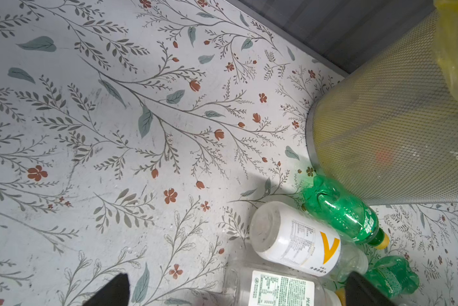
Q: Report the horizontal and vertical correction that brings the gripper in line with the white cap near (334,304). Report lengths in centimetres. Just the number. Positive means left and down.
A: (-12.9, +19.4)
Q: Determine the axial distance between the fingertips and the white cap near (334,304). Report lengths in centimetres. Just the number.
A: 11.1
